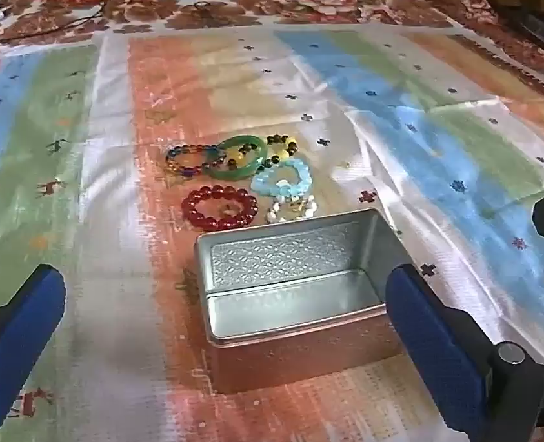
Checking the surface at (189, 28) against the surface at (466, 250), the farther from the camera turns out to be the surface at (189, 28).
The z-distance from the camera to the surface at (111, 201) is 37.8 cm.
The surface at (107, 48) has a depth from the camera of 67.6 cm.
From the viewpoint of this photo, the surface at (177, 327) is 28.6 cm away.
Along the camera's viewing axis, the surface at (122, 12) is 82.2 cm out.
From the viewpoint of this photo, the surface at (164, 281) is 31.7 cm away.
